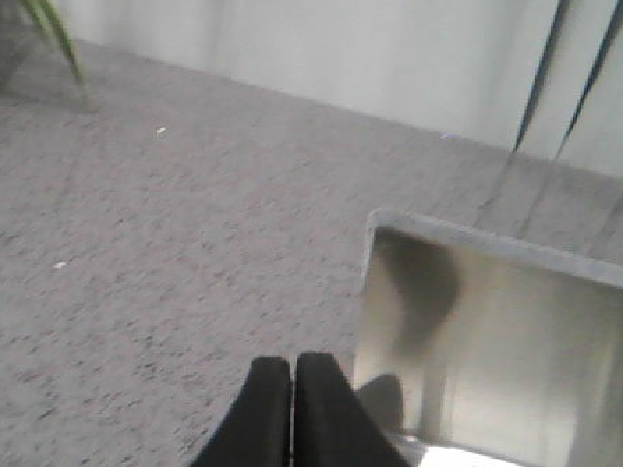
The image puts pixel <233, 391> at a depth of 0.30m.
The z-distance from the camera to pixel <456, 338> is 0.50m.
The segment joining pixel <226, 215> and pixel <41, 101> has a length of 0.18m.
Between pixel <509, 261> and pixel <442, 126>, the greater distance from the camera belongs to pixel <442, 126>.
